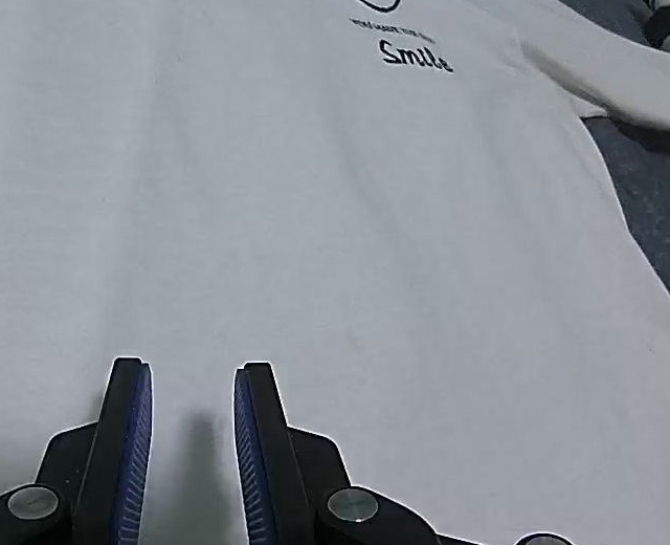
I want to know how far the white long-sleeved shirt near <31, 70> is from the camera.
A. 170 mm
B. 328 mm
A. 170 mm
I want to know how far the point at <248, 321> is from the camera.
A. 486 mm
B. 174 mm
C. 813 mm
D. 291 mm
B. 174 mm
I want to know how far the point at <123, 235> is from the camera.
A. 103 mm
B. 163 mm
B. 163 mm
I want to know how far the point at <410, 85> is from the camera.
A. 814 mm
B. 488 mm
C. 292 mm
C. 292 mm
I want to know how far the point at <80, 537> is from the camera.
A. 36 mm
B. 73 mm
B. 73 mm
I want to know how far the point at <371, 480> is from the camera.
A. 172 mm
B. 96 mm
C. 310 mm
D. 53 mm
A. 172 mm
